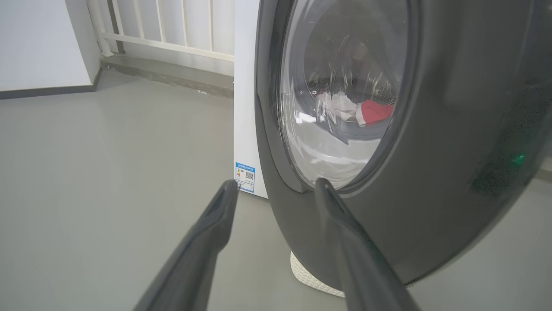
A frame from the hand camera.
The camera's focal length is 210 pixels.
Comparing how far the spot at pixel 118,298 and the spot at pixel 118,144 are from the camera, the nearer is the spot at pixel 118,298.
Comparing how far the spot at pixel 136,118 and the spot at pixel 90,271 are from the camera, the nearer is the spot at pixel 90,271.
Comparing how far the spot at pixel 155,204 and the spot at pixel 142,163 are from the camera, the nearer is the spot at pixel 155,204.
